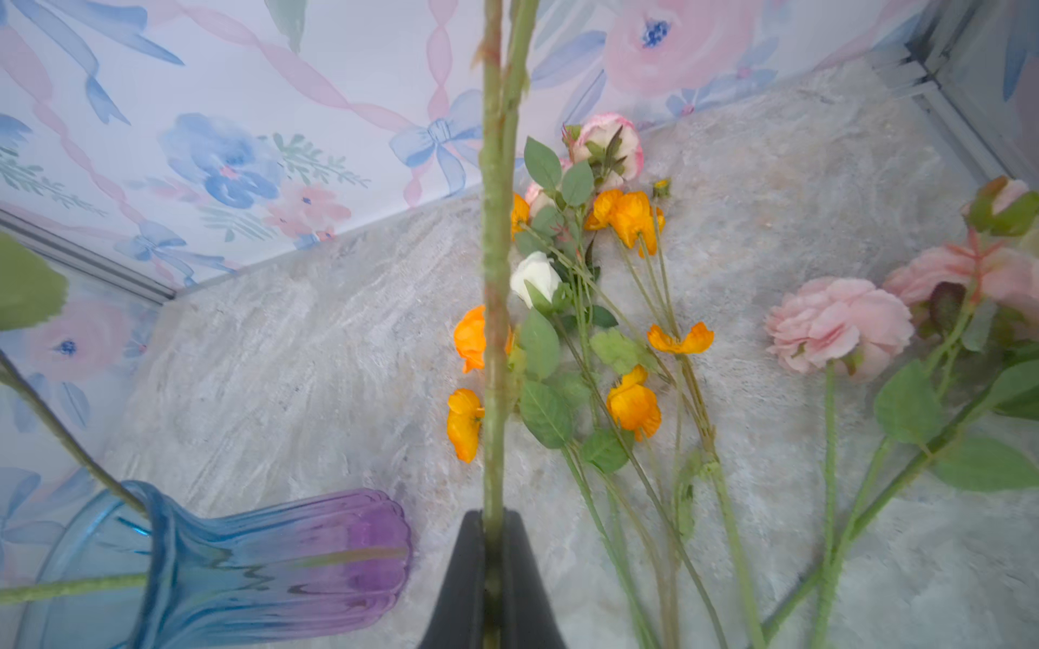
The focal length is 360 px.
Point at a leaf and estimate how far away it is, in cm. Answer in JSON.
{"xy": [546, 415], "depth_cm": 31.8}
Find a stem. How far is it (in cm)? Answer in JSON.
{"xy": [831, 569], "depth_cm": 23.4}
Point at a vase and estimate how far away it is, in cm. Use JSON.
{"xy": [290, 571], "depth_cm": 24.5}
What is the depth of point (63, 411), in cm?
60.2
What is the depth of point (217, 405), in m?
0.538
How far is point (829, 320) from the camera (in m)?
0.244
